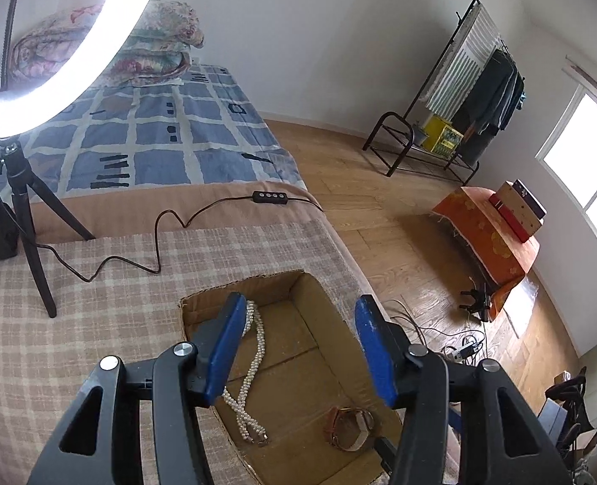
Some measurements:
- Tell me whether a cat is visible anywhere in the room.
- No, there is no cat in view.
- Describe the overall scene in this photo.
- Two black gripper arms with blue tips reach over an open cardboard box holding a beaded strand and a brown ring-shaped item. Behind it are a bed with blue patterned bedding, a lit ring light on a tripod and a cable running across the fabric. To the right, a wooden floor leads to a clothes rack, a table with an orange cover and a bright window.
- Need depth of the box at pixel 328,305 from the camera.
- 31.0 centimeters
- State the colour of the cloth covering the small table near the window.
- The cloth on the table is orange.
